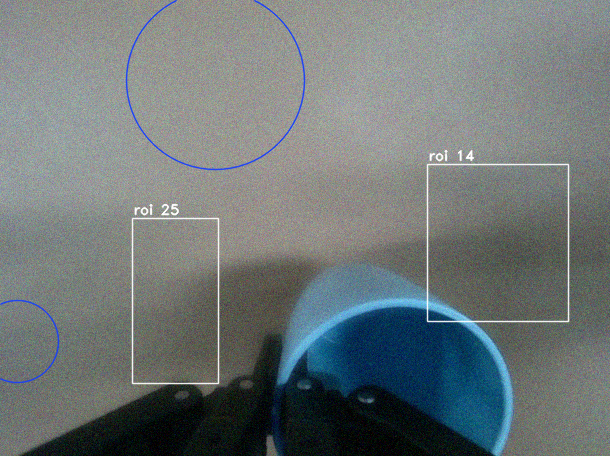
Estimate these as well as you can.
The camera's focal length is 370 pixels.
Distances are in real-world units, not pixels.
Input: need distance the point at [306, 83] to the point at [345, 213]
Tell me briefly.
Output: 0.085 m or so.
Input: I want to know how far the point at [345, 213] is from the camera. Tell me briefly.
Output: 0.244 m or so.
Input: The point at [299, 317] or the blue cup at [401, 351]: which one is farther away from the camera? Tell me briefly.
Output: The blue cup at [401, 351], it's more distant.
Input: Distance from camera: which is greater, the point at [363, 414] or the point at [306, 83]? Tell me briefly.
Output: The point at [306, 83] is farther.
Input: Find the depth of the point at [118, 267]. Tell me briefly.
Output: Roughly 0.231 m from the viewpoint.
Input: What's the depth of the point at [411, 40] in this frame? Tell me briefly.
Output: Its depth is about 0.227 m.
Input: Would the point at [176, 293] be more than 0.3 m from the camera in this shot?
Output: No.
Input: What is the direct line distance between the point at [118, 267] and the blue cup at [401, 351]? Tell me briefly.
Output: Looks like 0.178 m.
